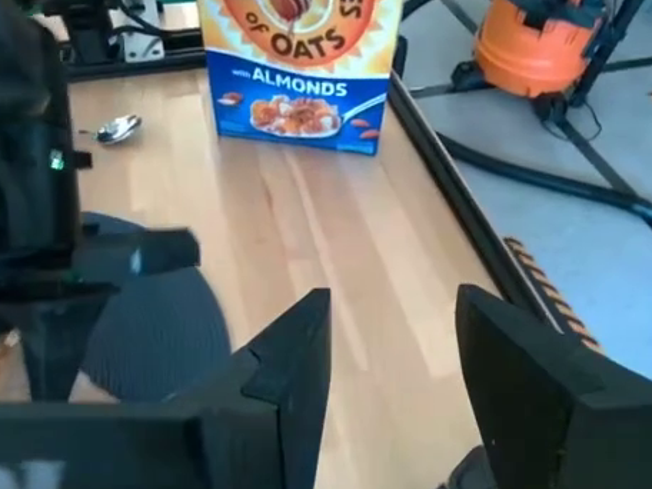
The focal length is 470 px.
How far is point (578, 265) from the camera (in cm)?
153.8
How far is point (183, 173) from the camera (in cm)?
52.9
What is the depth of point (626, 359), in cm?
133.4
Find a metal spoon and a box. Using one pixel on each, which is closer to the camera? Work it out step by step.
Metal spoon: pixel (120, 129), depth ≈ 54.6 cm
Box: pixel (299, 36), depth ≈ 44.0 cm
Comparison: 44.0 < 54.6
Answer: box
